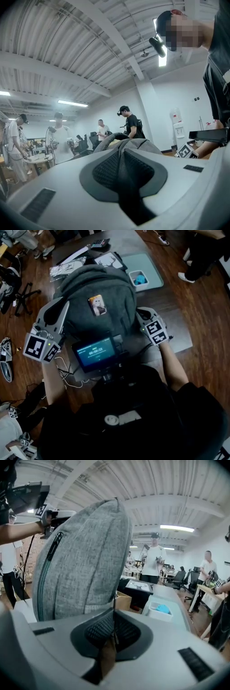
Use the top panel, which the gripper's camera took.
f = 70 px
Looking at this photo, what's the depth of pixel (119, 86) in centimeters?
Pixel (119, 86) sits about 303 cm away.
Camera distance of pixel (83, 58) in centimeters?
I'd say 141 cm.
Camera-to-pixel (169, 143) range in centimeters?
Looks like 181 cm.
